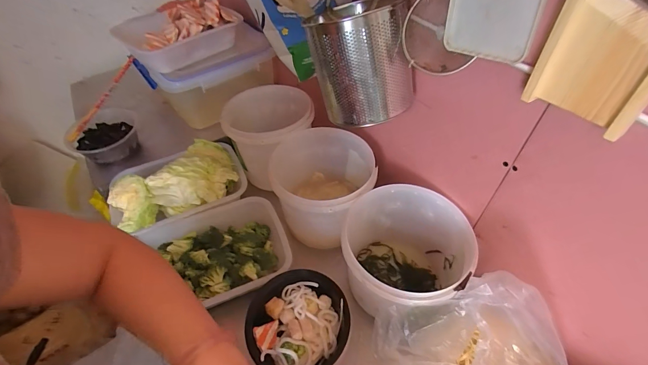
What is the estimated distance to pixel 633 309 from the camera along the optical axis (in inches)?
15.22

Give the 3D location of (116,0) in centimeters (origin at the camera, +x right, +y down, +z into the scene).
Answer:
(-73.0, -63.8, 113.0)

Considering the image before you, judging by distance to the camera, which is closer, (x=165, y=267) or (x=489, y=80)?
(x=165, y=267)

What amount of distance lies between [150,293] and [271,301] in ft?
0.817

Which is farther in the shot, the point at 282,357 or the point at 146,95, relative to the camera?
the point at 146,95

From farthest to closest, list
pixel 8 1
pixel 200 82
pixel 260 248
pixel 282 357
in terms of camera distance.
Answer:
pixel 8 1, pixel 200 82, pixel 260 248, pixel 282 357

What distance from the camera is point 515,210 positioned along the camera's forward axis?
474 mm

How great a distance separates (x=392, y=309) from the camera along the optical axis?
47.6 cm

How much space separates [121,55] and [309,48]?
3.336 feet

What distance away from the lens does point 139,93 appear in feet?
3.466

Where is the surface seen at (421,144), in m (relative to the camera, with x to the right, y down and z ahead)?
(0.184, -0.073, 0.607)

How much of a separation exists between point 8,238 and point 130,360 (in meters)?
1.445

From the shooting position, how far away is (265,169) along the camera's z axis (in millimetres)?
767

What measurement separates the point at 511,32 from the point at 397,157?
1.119 feet

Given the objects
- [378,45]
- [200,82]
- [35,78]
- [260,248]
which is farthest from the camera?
[35,78]

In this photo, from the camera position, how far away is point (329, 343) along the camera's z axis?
52.3 centimetres

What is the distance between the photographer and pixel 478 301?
0.403 meters

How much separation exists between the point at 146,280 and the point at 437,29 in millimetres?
477

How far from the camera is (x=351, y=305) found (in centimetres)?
62.7

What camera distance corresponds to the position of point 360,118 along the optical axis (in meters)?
0.477

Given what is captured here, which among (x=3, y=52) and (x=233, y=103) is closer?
(x=233, y=103)

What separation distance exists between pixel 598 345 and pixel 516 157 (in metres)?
0.284

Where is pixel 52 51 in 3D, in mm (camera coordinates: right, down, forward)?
(-957, -463, 1133)
